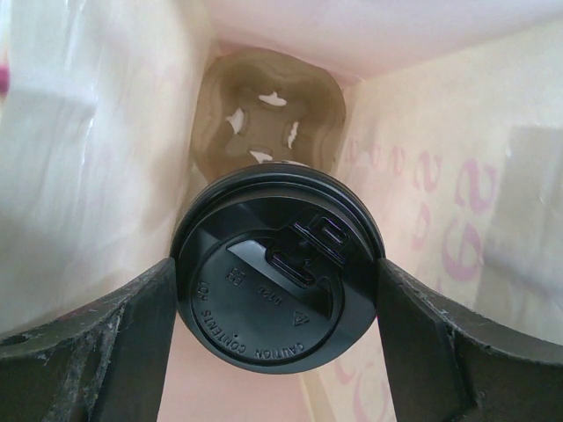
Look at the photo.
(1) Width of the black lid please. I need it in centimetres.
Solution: 7.3 cm
